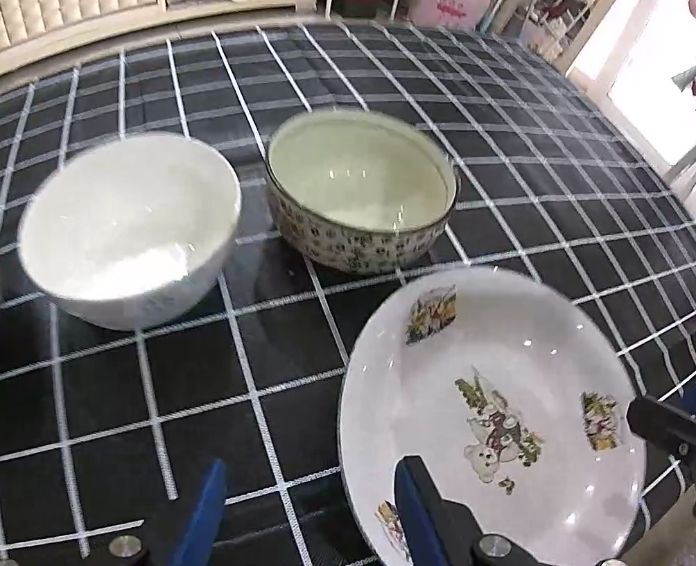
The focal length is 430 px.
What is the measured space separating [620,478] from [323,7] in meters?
1.744

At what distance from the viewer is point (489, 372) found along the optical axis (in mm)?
211

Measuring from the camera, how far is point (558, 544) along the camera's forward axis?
16.0 centimetres

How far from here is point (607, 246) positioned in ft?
1.006

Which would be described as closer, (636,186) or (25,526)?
(25,526)

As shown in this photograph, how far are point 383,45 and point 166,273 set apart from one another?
36.3 cm

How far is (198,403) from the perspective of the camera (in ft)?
0.596

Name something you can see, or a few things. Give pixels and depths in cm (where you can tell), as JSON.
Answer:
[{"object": "green-patterned bowl", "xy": [360, 190], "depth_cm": 25.7}, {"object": "long cream sideboard", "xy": [80, 5]}, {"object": "white bowl", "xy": [130, 237], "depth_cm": 21.2}]

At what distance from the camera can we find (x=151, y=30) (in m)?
1.216

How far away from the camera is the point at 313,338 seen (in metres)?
0.211

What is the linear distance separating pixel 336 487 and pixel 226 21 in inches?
62.98

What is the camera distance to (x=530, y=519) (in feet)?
0.561

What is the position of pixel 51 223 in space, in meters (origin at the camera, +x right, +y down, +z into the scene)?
(-0.144, -0.036, 0.173)

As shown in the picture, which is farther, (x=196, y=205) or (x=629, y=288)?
(x=629, y=288)

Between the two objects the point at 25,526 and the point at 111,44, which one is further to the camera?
the point at 111,44

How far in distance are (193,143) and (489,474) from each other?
0.217m

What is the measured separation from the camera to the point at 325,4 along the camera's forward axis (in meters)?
1.409

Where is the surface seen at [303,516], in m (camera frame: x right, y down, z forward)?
(-0.018, 0.100, 0.162)
